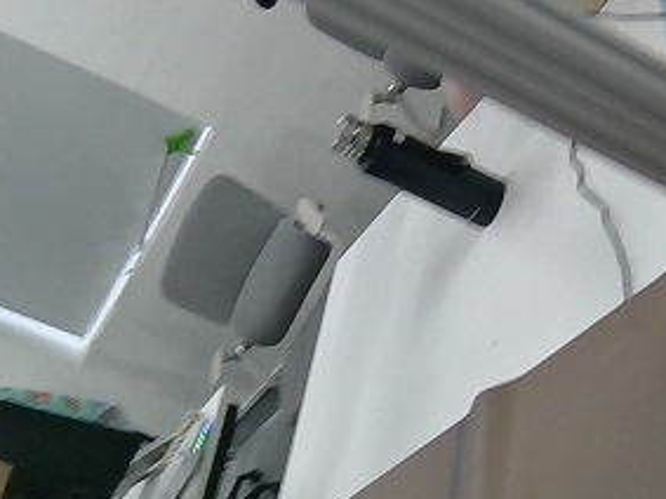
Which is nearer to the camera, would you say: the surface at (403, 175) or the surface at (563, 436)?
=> The surface at (563, 436)
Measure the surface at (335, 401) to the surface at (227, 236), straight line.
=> 1.69 m
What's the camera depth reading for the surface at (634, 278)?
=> 1.00 m
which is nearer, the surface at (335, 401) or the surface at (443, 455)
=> The surface at (443, 455)
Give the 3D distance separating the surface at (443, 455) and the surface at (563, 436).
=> 0.20 m
